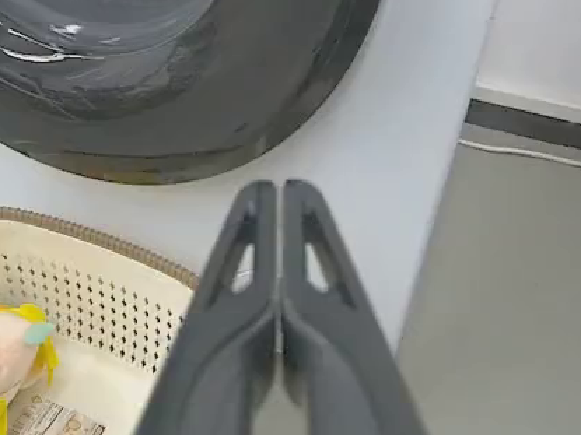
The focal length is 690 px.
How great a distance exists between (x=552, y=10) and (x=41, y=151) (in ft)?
2.31

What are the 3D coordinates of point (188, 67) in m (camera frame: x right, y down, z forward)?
(-0.071, -0.105, 0.470)

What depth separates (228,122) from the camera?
471 mm

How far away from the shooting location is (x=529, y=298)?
818 mm

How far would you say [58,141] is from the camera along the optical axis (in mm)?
542

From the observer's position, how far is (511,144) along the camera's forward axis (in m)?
1.03

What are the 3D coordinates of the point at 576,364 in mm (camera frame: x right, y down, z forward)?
(301, 154, 752)

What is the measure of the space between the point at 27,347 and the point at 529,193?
2.264 ft

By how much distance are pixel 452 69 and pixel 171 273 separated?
0.972 ft

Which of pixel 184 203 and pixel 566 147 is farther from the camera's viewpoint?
pixel 566 147

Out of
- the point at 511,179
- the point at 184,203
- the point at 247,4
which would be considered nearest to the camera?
the point at 247,4

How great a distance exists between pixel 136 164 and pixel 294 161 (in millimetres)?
123

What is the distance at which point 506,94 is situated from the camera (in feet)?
3.34

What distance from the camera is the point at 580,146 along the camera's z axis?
103.0 cm

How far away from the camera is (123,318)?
65.6cm

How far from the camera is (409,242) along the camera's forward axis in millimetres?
538

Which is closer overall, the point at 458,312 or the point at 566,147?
the point at 458,312

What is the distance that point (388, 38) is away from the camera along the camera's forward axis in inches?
17.15

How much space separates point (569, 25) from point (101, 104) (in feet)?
2.26

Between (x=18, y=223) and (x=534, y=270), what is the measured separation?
1.944ft

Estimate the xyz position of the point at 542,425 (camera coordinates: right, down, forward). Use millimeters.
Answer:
(245, 202, 696)

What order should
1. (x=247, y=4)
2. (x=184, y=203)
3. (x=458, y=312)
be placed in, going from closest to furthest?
(x=247, y=4)
(x=184, y=203)
(x=458, y=312)
